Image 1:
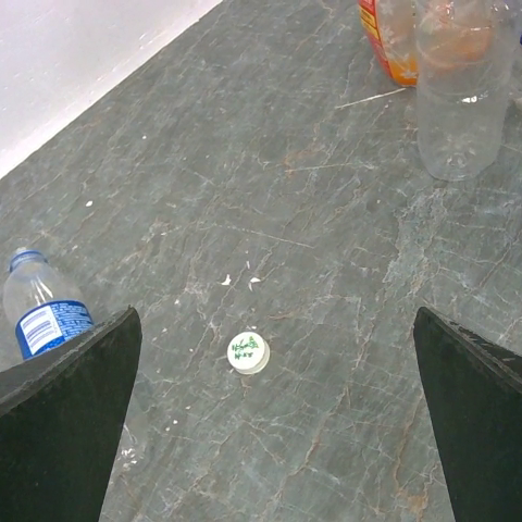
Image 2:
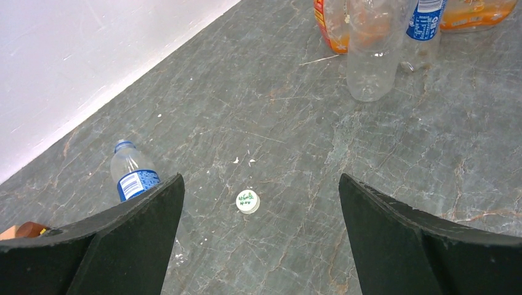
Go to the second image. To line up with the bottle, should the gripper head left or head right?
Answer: right
